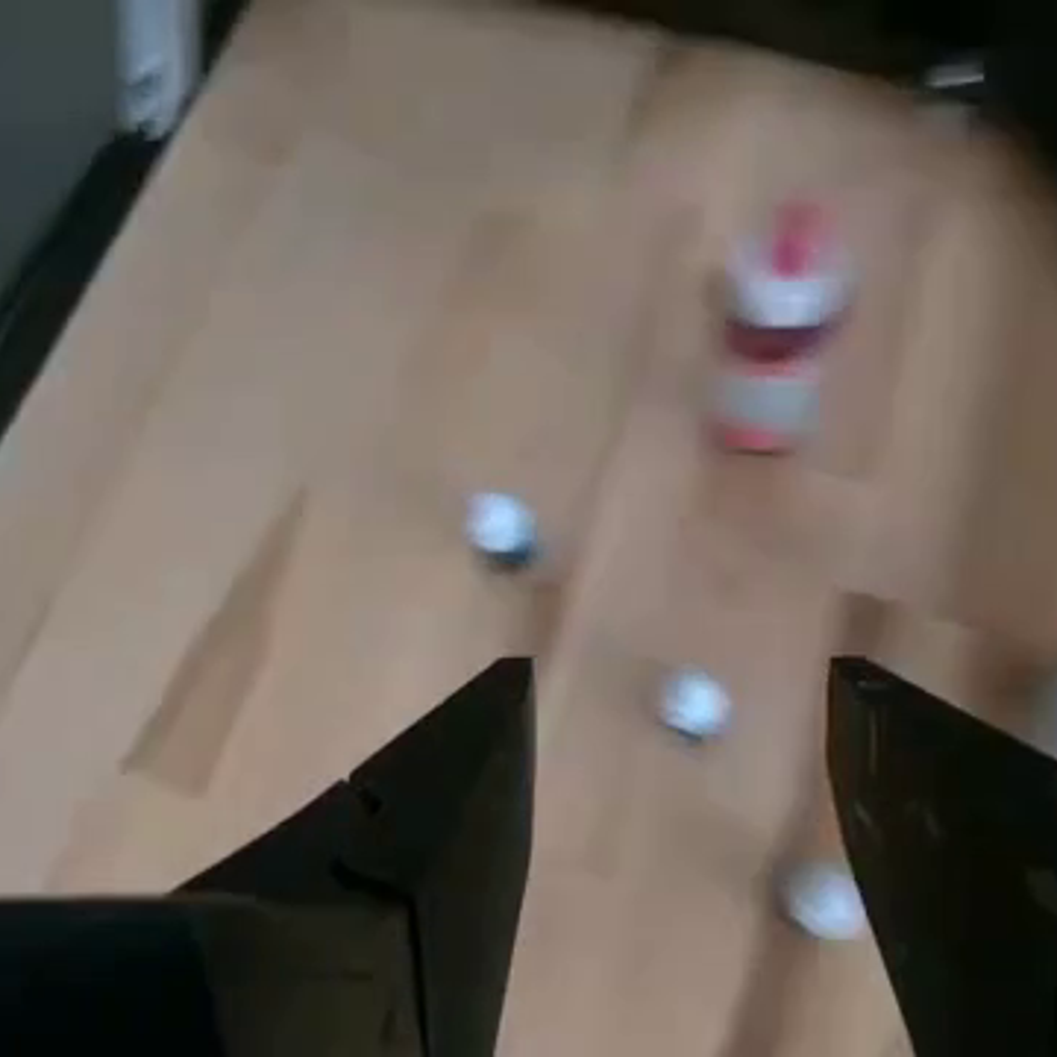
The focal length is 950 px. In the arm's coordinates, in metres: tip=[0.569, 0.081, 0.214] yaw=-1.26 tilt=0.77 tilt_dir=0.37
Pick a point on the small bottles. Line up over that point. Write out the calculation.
Small bottles: pixel (694, 706)
Spot straight below the gripper: (676, 851)
Gap right in the image ≈ 0.006 m
Gap up in the image ≈ 0.037 m
Image right, in the arm's axes = (cos(yaw), sin(yaw)) = (cos(-1.26), sin(-1.26)) = (0.306, -0.952)
Image up, in the arm's axes = (-sin(yaw), cos(yaw)) = (0.952, 0.306)
Move = gap right × image right + gap up × image up = 0.006 × (0.306, -0.952) + 0.037 × (0.952, 0.306) = (0.037, 0.006) m
New position = tip + move = (0.569, 0.081) + (0.037, 0.006) = (0.606, 0.087) m
Length of the move = √(0.037² + 0.006²) = 0.037 m
Lined up before moving (within 0.02 m)? 0.037 ≥ 0.02, so no
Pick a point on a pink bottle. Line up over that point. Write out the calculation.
Pink bottle: pixel (767, 339)
Spot straight below the gripper: (676, 851)
Gap right in the image ≈ 0.028 m
Gap up in the image ≈ 0.131 m
Image right, in the arm's axes = (cos(yaw), sin(yaw)) = (cos(-1.26), sin(-1.26)) = (0.306, -0.952)
Image up, in the arm's axes = (-sin(yaw), cos(yaw)) = (0.952, 0.306)
Move = gap right × image right + gap up × image up = 0.028 × (0.306, -0.952) + 0.131 × (0.952, 0.306) = (0.133, 0.013) m
New position = tip + move = (0.569, 0.081) + (0.133, 0.013) = (0.702, 0.094) m
Length of the move = √(0.133² + 0.013²) = 0.134 m
Lined up before moving (within 0.02 m)? 0.134 ≥ 0.02, so no
